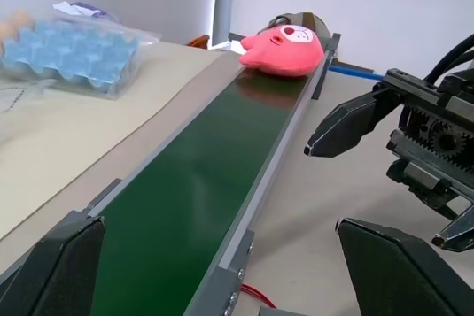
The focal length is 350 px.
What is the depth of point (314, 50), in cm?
41.4
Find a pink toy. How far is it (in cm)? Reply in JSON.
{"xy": [288, 50], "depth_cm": 41.1}
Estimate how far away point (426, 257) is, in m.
0.072
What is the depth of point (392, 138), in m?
0.225
